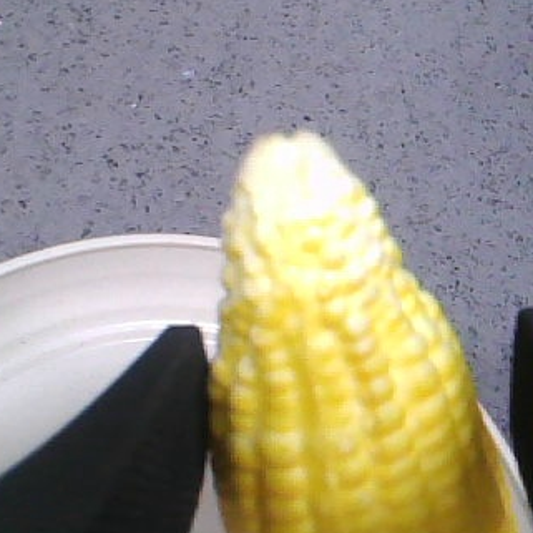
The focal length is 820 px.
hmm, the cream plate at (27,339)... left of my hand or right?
left
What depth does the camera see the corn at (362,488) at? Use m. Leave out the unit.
0.11
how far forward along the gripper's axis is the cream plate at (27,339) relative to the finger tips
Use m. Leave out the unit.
0.08
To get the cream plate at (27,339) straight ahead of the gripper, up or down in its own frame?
down
